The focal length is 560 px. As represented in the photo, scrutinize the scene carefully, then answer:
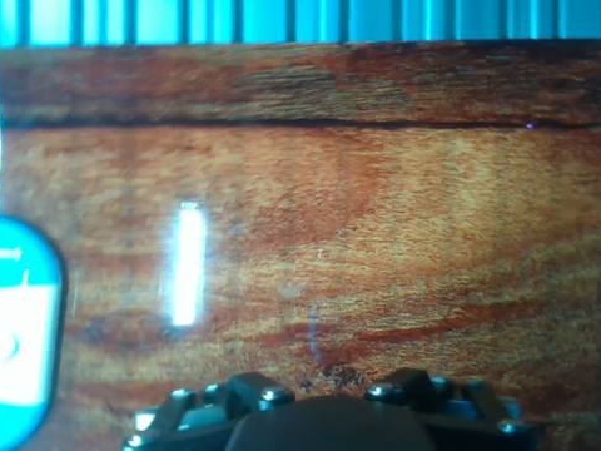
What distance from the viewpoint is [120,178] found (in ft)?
1.42

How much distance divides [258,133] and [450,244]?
167 millimetres

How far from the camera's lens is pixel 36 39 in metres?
0.44

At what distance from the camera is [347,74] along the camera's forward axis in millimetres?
422

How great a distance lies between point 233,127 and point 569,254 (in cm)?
26.9

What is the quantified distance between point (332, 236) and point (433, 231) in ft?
0.25

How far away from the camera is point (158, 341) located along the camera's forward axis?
43.4 cm

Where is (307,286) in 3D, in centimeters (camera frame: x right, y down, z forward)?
(0.5, 4.6, 42.6)

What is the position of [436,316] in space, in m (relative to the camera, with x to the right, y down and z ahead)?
(0.102, 0.068, 0.420)

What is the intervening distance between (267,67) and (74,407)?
11.51 inches

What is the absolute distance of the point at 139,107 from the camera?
1.416 ft

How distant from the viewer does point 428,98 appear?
418mm

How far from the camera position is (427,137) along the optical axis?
0.42 meters

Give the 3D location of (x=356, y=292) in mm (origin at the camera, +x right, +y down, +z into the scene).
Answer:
(42, 50, 424)

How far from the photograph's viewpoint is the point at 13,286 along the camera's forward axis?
409mm

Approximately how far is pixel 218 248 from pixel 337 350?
118 millimetres

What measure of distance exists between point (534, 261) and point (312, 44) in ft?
0.76

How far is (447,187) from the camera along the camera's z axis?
0.42 metres
